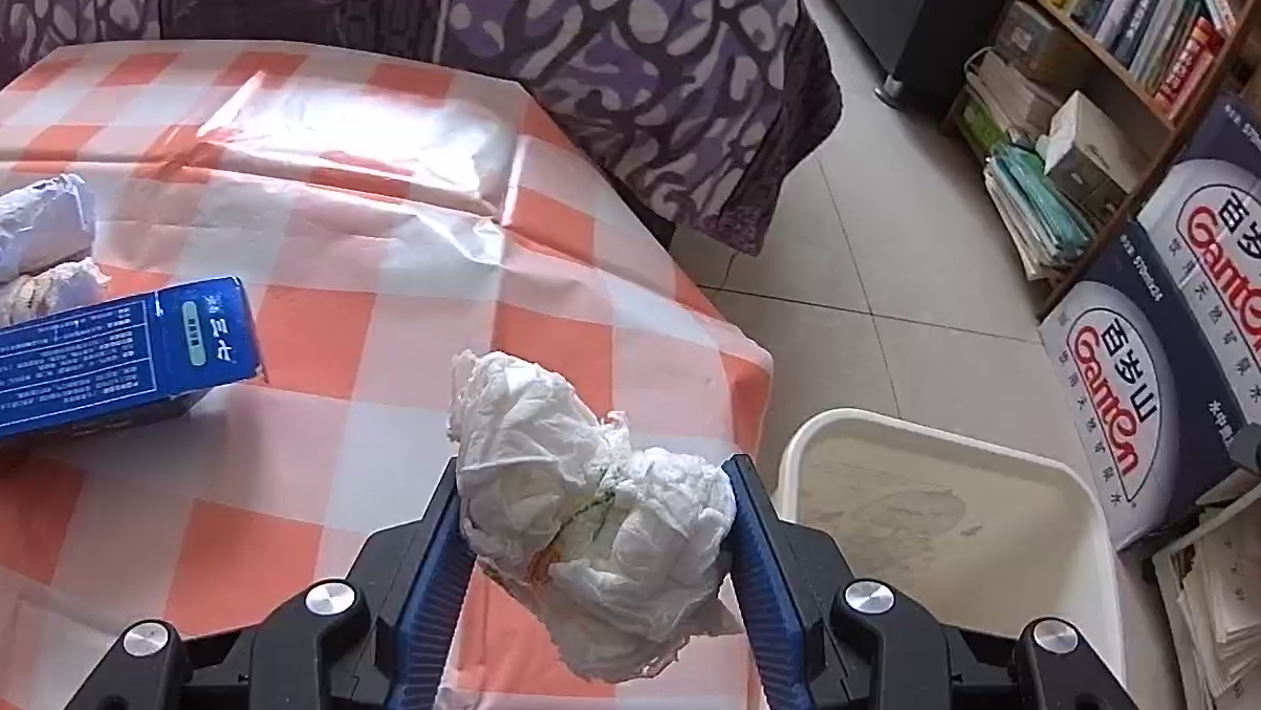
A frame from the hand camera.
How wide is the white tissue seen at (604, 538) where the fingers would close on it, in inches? Roughly 1.7in.
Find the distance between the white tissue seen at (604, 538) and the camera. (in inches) That's 3.8in.
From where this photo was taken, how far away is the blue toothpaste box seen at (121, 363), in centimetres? The camera is 19.8cm from the blue toothpaste box seen at (121, 363).
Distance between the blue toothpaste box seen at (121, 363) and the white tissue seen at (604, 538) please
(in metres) My estimate is 0.212m.
